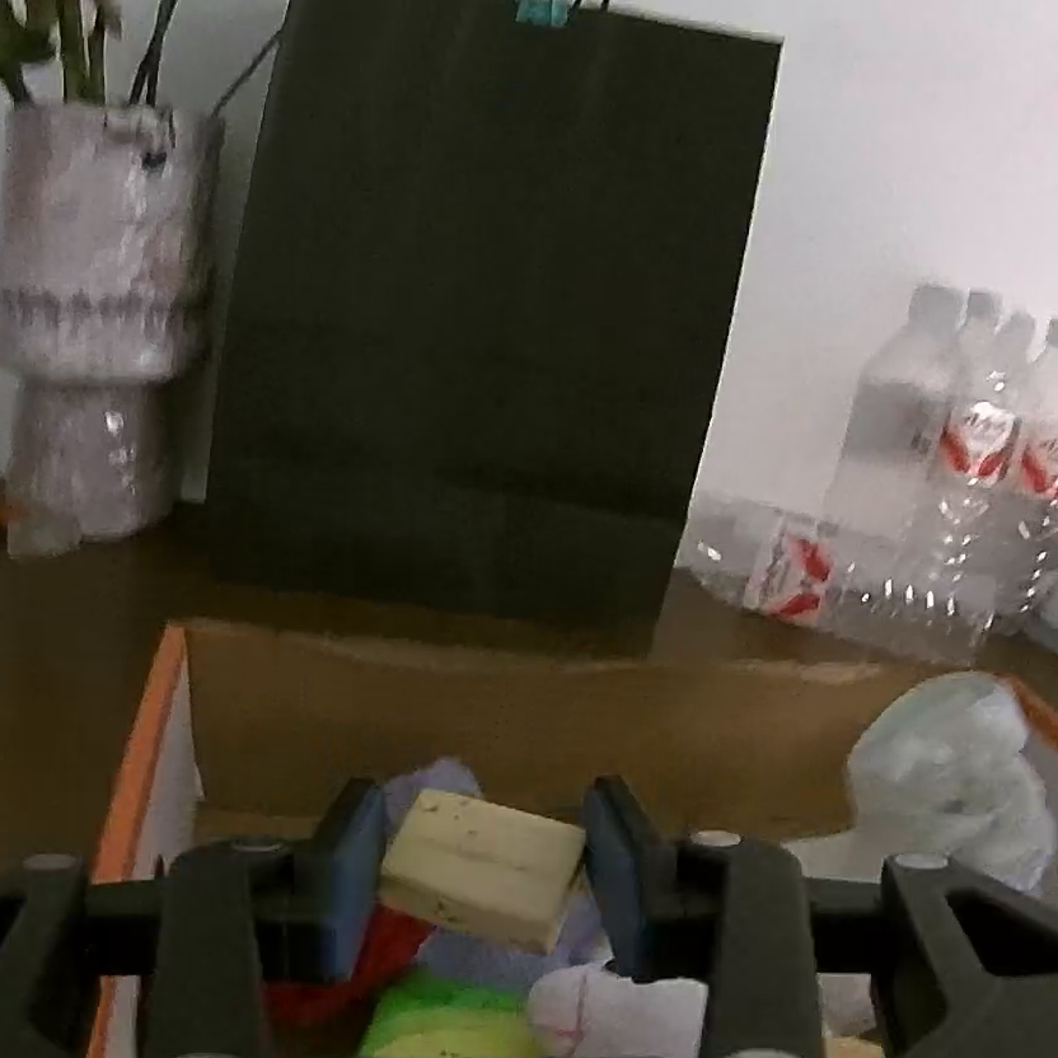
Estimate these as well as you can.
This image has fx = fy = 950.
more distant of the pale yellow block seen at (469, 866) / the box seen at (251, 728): the box
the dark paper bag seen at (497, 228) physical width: 251 millimeters
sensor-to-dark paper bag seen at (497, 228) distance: 453 millimeters
